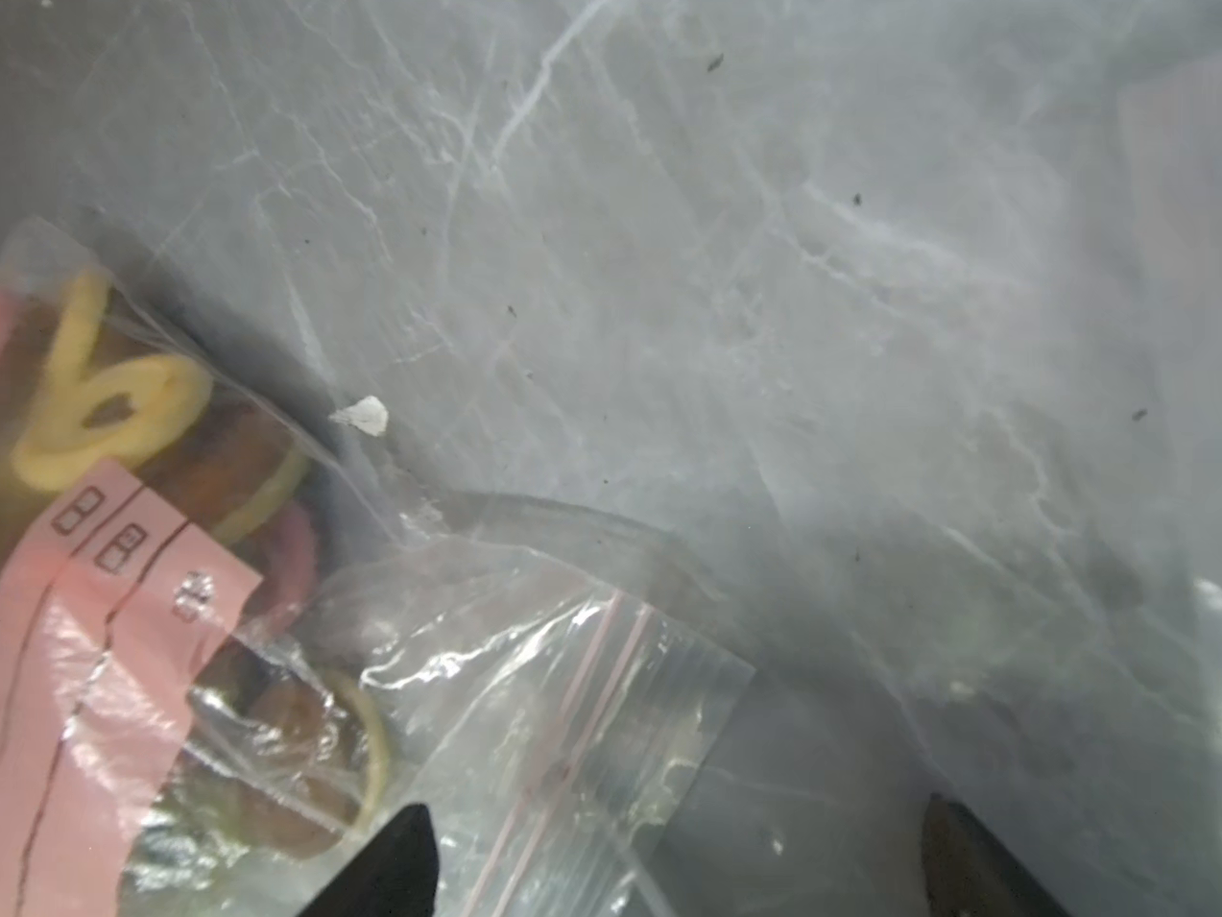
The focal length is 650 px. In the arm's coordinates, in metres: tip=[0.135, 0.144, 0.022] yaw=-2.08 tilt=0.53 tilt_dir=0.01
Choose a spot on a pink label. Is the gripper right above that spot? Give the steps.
Pink label: at (122, 591)
Spot straight below the gripper: (709, 793)
Offset right in the image ~ -0.081 m
Offset up in the image ~ 0.033 m
Image right, in the arm's axes = (cos(yaw), sin(yaw)) = (cos(-2.08), sin(-2.08)) = (-0.487, -0.873)
Image up, in the arm's axes = (-sin(yaw), cos(yaw)) = (0.873, -0.487)
Move = offset right * image right + offset up * image up = -0.081 * (-0.487, -0.873) + 0.033 * (0.873, -0.487) = (0.068, 0.055) m
New position = tip + move = (0.135, 0.144) + (0.068, 0.055) = (0.203, 0.199) m
Length of the move = sqrt(0.068**2 + 0.055**2) = 0.087 m
Lined up (within 0.02 m)? 0.087 >= 0.02, so no
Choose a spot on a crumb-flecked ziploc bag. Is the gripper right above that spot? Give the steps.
Crumb-flecked ziploc bag: at (148, 647)
Spot straight below the gripper: (709, 793)
Offset right in the image ~ -0.077 m
Offset up in the image ~ 0.026 m
Image right, in the arm's axes = (cos(yaw), sin(yaw)) = (cos(-2.08), sin(-2.08)) = (-0.487, -0.873)
Image up, in the arm's axes = (-sin(yaw), cos(yaw)) = (0.873, -0.487)
Move = offset right * image right + offset up * image up = -0.077 * (-0.487, -0.873) + 0.026 * (0.873, -0.487) = (0.060, 0.055) m
New position = tip + move = (0.135, 0.144) + (0.060, 0.055) = (0.195, 0.199) m
Length of the move = sqrt(0.060**2 + 0.055**2) = 0.081 m
Lined up (within 0.02 m)? 0.081 >= 0.02, so no
